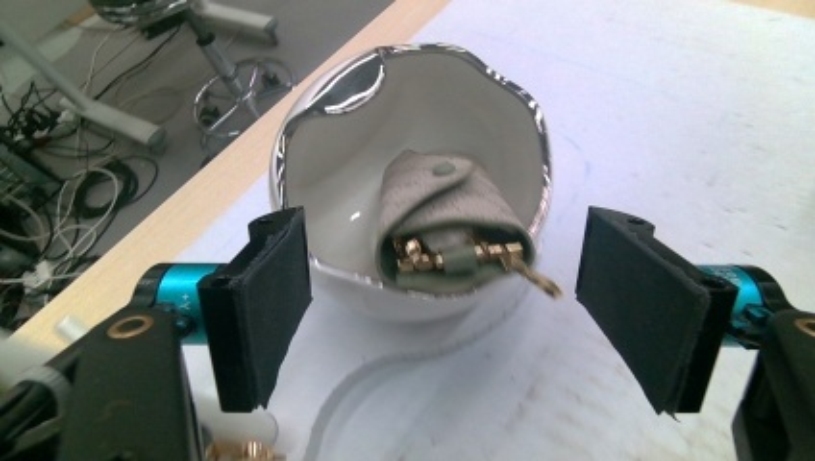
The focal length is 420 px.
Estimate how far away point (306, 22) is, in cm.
152.9
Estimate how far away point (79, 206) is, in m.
1.264
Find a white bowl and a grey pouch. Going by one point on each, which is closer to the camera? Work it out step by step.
White bowl: at (414, 97), depth ≈ 23.1 cm
Grey pouch: at (444, 212), depth ≈ 16.3 cm
Comparison: 16.3 < 23.1
Answer: grey pouch
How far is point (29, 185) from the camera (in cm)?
123.5
